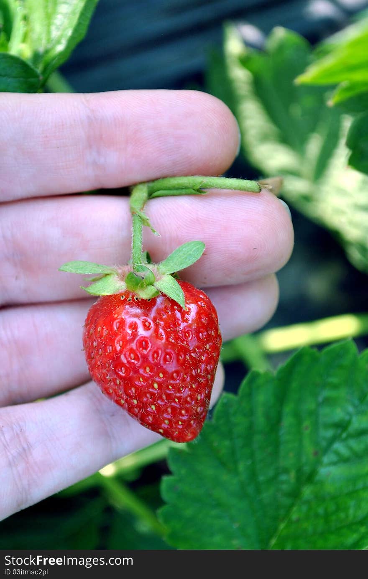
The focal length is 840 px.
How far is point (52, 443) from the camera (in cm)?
15.7
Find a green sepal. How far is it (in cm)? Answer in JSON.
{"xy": [85, 267], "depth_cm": 13.6}
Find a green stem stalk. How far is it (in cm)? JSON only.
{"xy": [136, 242], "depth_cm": 13.9}
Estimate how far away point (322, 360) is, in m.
0.160
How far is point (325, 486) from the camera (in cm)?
15.8
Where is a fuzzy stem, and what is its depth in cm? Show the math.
Position in the image: (202, 183)
Endpoints: (146, 183), (259, 184)
Apparent span = sqrt((259 - 146)^2 + (184 - 183)^2) = 113 px
Real span ≈ 2.0 cm
Distance from the camera = focal length * real span / apparent span = 840 * 2.0 / 113 = 14.9 cm
